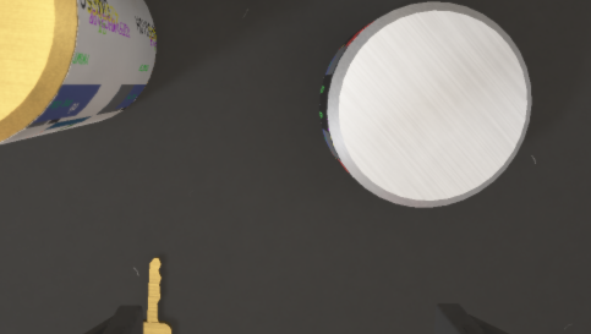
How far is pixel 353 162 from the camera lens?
0.684ft

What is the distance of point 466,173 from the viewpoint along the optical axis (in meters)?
0.212

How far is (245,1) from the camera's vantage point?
22.8cm

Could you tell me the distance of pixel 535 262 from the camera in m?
0.260

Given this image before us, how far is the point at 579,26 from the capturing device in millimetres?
242

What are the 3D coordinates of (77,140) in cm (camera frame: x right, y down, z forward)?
(-10.4, -1.3, 23.2)

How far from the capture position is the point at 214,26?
22.8cm

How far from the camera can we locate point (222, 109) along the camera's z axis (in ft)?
0.770

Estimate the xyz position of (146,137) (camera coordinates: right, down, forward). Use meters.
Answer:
(-0.072, -0.014, 0.234)

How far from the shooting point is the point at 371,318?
0.258 m
